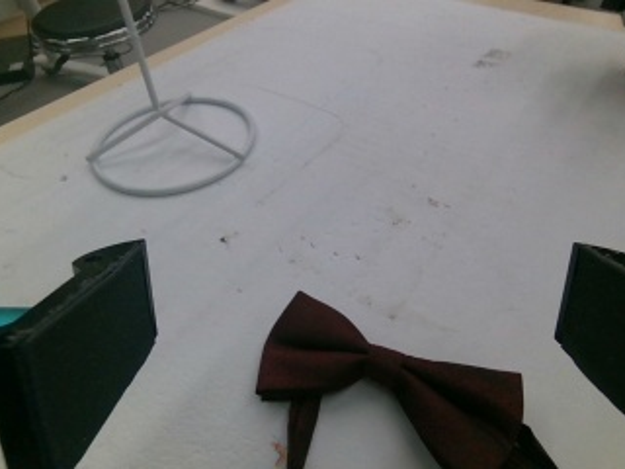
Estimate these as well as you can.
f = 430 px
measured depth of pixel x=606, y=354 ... 3.2 in
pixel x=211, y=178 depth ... 12.6 in
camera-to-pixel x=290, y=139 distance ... 14.0 in
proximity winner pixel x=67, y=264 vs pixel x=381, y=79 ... Pixel x=67, y=264
